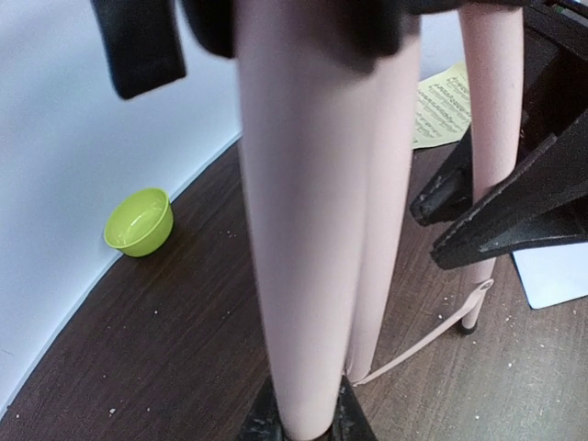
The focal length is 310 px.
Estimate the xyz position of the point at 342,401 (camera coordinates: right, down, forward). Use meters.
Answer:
(0.011, 0.046, 0.074)

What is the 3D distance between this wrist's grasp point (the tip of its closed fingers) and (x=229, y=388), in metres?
0.226

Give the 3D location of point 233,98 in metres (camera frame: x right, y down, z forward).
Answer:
(-0.132, -0.252, 0.551)

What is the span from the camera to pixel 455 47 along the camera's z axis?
1.667 feet

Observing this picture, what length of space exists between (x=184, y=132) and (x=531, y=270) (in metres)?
0.552

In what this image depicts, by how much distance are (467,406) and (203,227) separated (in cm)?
39.1

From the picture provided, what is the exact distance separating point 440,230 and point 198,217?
333 mm

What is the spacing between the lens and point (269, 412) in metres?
0.071

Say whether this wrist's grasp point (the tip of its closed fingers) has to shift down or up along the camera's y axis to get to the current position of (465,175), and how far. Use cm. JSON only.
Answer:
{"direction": "up", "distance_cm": 7.0}

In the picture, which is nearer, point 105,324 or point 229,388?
point 229,388

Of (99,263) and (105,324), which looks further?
(99,263)

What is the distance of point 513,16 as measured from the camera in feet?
0.145

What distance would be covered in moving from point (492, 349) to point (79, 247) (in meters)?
0.552

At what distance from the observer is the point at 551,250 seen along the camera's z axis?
0.293 metres

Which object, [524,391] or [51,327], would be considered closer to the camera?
[524,391]

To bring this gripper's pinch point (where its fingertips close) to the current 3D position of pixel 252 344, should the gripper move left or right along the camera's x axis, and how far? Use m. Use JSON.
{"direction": "left", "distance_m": 0.053}

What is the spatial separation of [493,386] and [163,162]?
54.7 cm

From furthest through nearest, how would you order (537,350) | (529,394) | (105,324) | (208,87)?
(208,87)
(105,324)
(537,350)
(529,394)

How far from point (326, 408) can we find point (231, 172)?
46.5 cm

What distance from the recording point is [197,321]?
13.10 inches

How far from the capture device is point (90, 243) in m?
0.402

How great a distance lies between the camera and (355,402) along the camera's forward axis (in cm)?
7.4

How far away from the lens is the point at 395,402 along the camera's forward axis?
24.2 cm

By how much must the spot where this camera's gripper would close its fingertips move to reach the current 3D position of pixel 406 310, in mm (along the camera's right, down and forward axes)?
(106, 29, 204)

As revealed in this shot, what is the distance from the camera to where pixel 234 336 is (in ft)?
1.029

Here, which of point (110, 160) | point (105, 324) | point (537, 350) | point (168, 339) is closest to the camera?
point (537, 350)

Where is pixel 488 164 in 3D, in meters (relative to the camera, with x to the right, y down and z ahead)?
(0.052, -0.018, 0.074)
